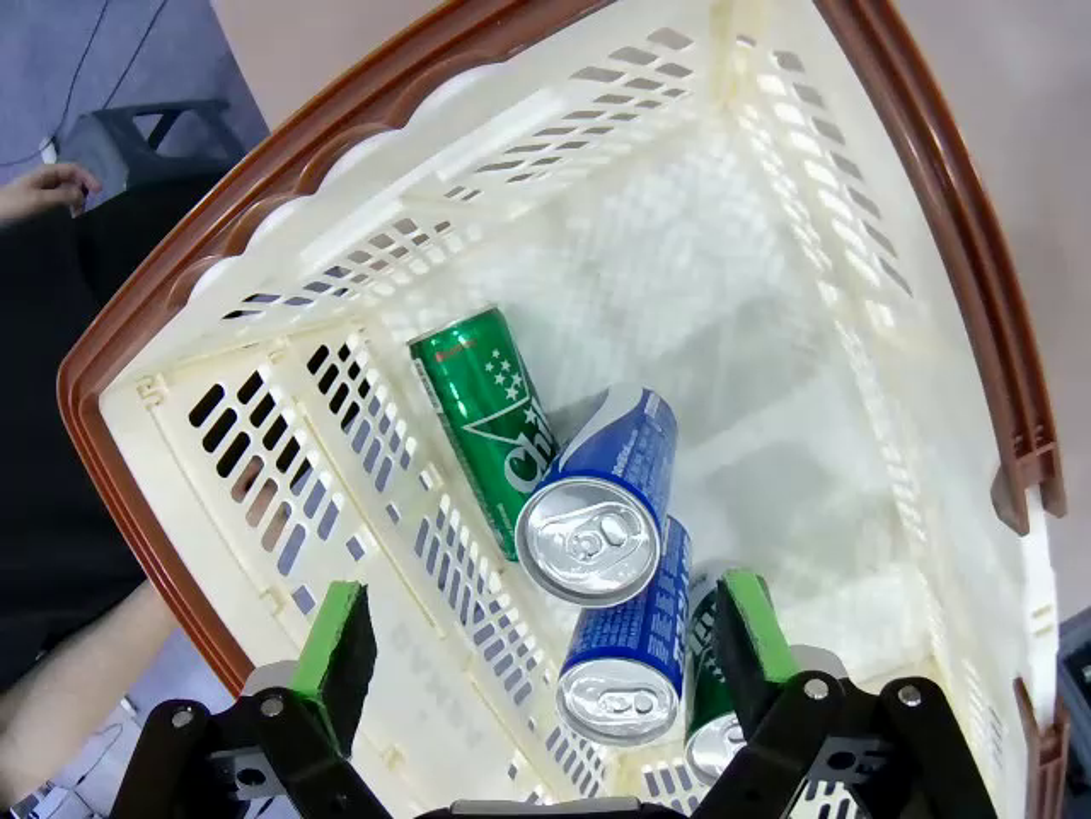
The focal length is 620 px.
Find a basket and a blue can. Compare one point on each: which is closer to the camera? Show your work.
Basket: pixel (718, 203), depth ≈ 28.8 cm
Blue can: pixel (619, 686), depth ≈ 23.2 cm
Depths: 23.2 < 28.8
Closer: blue can
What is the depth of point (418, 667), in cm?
26.7
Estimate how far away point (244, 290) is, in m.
0.176
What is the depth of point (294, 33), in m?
0.304
